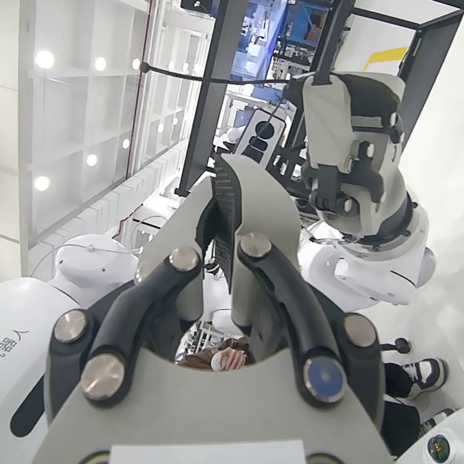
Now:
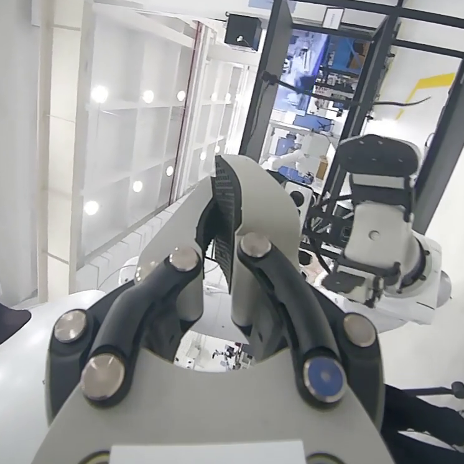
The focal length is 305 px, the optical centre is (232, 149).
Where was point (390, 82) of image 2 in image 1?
[345, 55]
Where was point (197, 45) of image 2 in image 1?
[152, 10]
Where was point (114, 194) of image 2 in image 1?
[66, 168]
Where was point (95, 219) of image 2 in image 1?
[46, 195]
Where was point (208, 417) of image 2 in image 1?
on the gripper
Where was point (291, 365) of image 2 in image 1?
on the gripper
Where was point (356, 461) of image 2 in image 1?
on the gripper
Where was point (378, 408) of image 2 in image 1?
on the gripper
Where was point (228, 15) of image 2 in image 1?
out of view
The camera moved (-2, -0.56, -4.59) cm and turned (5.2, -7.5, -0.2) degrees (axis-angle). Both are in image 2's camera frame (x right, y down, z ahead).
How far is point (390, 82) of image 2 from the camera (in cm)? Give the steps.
Match in image 1: (345, 55)
Lens distortion: small
Without the rotation = (345, 55) rotated by (-5.2, 7.5, 0.2) degrees = (390, 80)
Disparity in y = 80 - 82 = -2 px, too small to triangulate
Depth by eye ~ 328.5 cm
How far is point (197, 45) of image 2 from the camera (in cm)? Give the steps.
Match in image 1: (152, 10)
Lens distortion: small
Without the rotation = (152, 10) rotated by (-5.2, 7.5, 0.2) degrees = (196, 45)
Disparity in x = 196 - 197 = -1 px, too small to triangulate
Depth by eye ~ 469.4 cm
